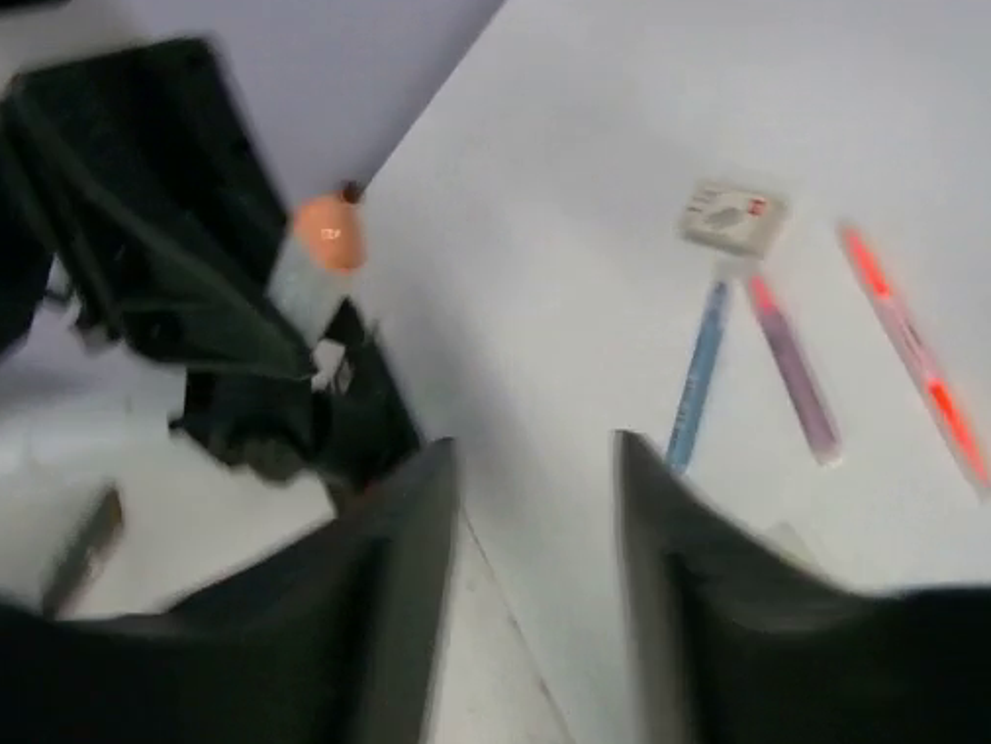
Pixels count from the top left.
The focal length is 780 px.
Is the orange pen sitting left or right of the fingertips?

right

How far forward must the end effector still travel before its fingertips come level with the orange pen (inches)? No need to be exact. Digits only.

6

